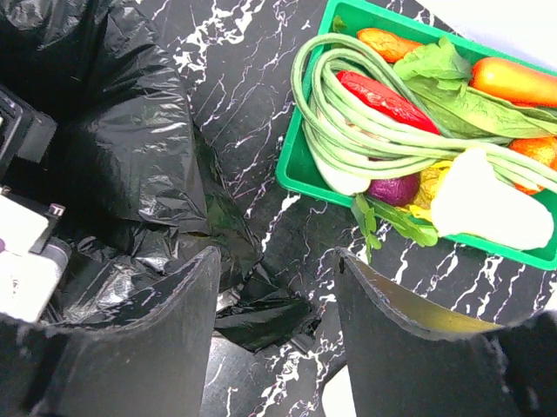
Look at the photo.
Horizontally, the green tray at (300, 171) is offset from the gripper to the right.
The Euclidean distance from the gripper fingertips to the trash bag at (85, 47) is 15 centimeters.
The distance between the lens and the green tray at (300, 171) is 45 centimeters.
